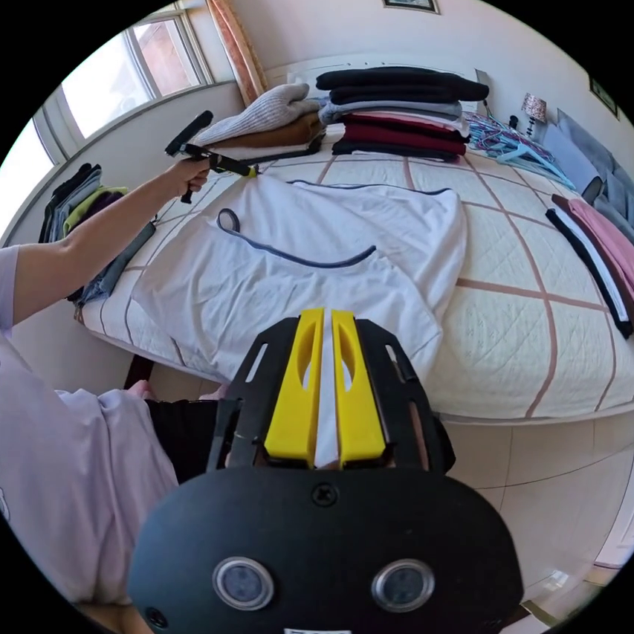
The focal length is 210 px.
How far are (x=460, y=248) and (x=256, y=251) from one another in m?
0.260

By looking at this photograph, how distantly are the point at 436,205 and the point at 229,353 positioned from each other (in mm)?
354

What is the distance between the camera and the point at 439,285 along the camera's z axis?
0.190m

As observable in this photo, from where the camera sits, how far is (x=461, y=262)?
8.02 inches

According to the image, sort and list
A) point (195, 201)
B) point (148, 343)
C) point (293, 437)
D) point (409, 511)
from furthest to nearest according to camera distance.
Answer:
point (195, 201), point (148, 343), point (293, 437), point (409, 511)

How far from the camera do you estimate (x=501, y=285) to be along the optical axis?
181mm

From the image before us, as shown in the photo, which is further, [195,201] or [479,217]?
[195,201]

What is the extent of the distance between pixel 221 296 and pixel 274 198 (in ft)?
0.667

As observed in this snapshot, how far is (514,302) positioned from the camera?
0.169m

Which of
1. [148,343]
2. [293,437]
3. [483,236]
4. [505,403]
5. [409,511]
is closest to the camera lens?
[409,511]

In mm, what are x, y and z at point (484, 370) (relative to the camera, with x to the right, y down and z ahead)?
(167, 49, 163)

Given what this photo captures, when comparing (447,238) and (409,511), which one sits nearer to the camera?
(409,511)

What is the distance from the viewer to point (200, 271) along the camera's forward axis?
0.287 m

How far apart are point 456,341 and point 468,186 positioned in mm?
332

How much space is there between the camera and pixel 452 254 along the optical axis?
0.211 m

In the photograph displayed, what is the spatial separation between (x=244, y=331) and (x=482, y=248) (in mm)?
310

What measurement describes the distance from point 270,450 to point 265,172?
56.2 cm

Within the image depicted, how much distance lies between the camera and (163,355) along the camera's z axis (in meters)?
0.309

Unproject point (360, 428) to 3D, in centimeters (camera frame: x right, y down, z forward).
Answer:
(1.4, 3.6, 6.1)

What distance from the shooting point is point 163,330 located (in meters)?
0.279

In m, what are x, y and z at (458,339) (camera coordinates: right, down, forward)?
(0.136, 0.018, 0.173)

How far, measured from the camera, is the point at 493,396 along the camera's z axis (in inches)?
6.50

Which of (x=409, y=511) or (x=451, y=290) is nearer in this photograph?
(x=409, y=511)
